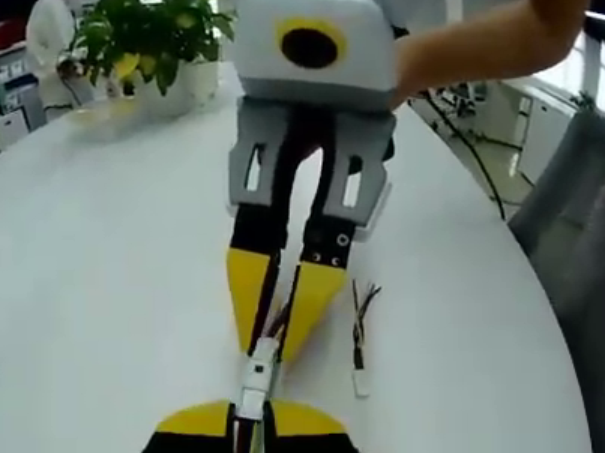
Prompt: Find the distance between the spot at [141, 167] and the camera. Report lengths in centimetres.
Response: Around 41.0 cm.

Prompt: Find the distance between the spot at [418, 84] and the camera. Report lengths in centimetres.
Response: 23.0 cm.

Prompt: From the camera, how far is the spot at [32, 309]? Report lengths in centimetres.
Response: The depth is 18.9 cm.

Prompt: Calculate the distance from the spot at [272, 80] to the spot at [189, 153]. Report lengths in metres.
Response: ~0.342 m

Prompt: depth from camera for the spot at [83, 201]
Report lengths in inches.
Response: About 13.2 in from the camera.

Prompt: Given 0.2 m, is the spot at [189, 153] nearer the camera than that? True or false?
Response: False

